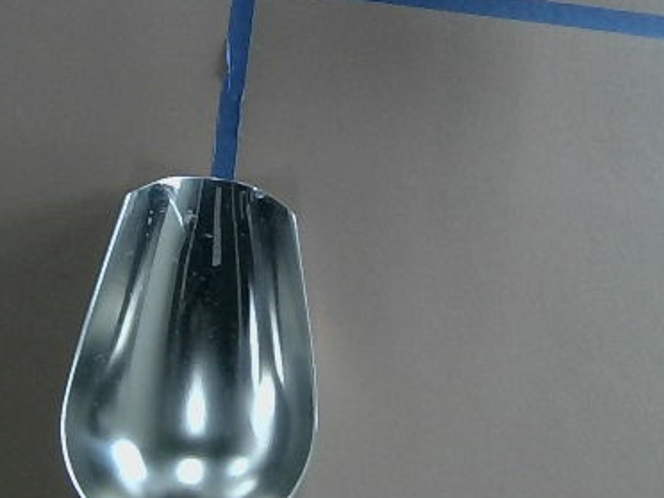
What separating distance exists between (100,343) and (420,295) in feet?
0.451

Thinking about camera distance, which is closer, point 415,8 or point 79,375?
point 79,375

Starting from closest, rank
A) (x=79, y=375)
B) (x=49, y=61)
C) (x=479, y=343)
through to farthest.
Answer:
(x=79, y=375)
(x=49, y=61)
(x=479, y=343)

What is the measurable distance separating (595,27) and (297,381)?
0.203 meters

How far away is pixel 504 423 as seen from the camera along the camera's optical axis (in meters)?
0.369

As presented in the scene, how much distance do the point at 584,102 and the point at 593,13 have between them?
3.9cm

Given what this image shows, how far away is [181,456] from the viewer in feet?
1.045

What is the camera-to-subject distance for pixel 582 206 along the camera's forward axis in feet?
1.219

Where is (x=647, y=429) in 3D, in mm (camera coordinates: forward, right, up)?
(376, 139, -80)

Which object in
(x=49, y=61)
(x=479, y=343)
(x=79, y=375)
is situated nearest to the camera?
(x=79, y=375)

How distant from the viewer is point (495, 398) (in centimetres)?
36.8

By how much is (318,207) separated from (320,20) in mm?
81

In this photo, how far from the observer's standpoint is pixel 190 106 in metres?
0.352

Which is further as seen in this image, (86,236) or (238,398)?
(86,236)

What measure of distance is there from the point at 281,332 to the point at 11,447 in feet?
0.418

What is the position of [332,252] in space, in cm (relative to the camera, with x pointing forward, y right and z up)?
(36.0, 0.0, -0.2)

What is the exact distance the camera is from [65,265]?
0.347 meters

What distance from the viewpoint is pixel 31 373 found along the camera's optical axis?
0.346 m

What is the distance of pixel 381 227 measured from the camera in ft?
1.186

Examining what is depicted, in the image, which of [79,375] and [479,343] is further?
[479,343]

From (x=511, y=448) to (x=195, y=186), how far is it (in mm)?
180

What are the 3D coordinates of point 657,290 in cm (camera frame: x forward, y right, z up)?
(37.6, 14.4, -1.8)

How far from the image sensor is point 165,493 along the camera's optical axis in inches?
12.34
